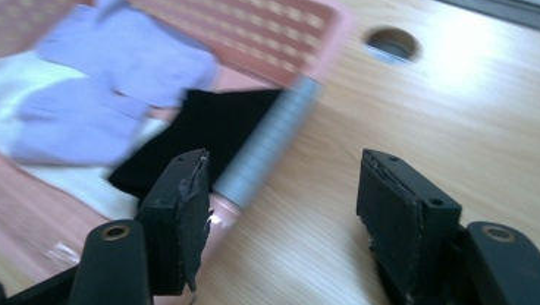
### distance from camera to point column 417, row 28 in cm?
roughly 31.3 cm

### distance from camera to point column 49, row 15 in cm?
roughly 30.0 cm

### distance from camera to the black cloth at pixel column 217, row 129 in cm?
roughly 22.2 cm

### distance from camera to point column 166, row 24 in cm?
roughly 29.5 cm

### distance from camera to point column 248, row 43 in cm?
roughly 25.9 cm

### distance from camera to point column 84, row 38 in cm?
roughly 29.3 cm

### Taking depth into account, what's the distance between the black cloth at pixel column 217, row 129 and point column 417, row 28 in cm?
roughly 22.5 cm

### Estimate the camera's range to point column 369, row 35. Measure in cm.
roughly 31.1 cm

